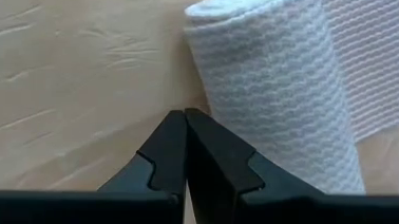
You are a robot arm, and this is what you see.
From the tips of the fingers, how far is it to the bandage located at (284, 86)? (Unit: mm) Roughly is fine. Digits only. 39
